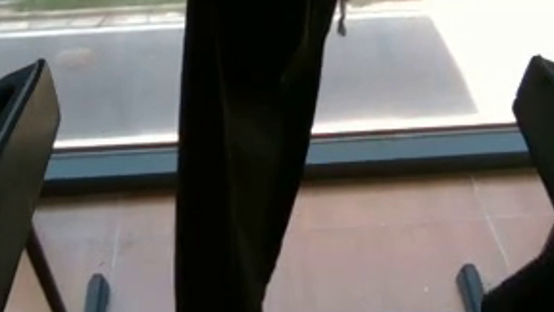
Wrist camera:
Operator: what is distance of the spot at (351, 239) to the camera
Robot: 1.4 m.
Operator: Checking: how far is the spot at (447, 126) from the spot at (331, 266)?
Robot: 0.5 m.
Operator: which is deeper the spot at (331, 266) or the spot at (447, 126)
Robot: The spot at (447, 126).
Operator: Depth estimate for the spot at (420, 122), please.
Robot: 1.6 m.
